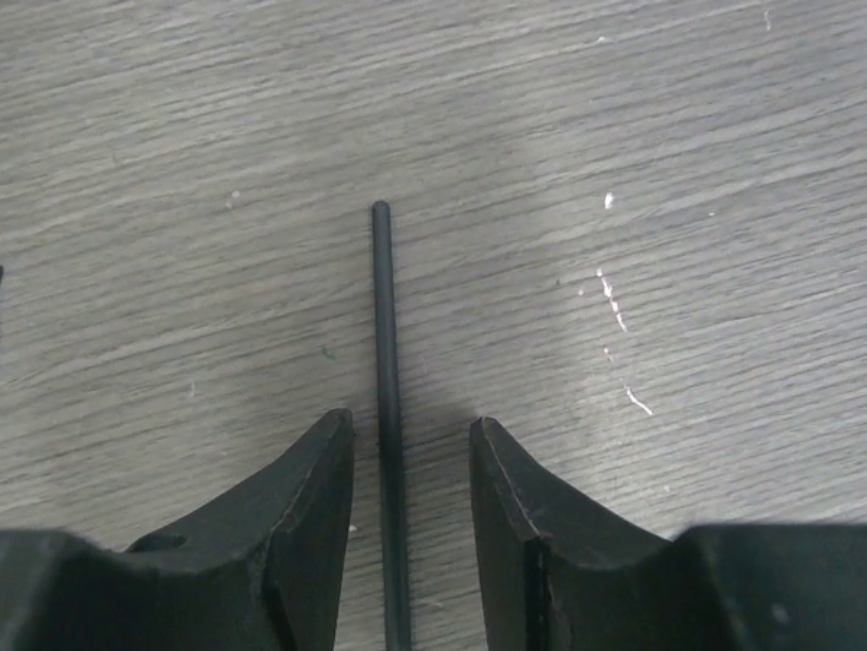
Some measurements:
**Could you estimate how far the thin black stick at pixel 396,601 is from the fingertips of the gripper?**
1.6 in

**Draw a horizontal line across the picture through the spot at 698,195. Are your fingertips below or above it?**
below

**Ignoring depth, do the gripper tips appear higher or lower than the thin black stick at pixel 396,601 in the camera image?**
higher

